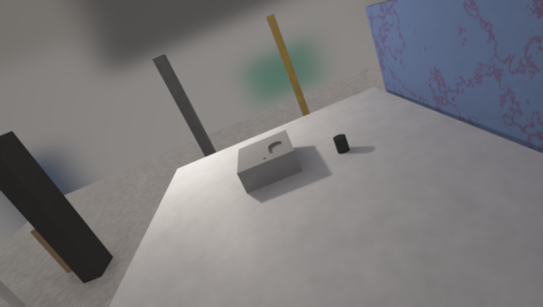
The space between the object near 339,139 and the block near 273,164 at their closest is 4.1 inches.
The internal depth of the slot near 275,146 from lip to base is 0.4 inches.
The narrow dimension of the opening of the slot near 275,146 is 1.7 inches.
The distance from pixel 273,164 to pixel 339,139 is 7.1 inches.
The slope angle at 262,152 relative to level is 0°.
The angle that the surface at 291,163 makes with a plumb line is 0°.
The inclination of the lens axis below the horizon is 22°.
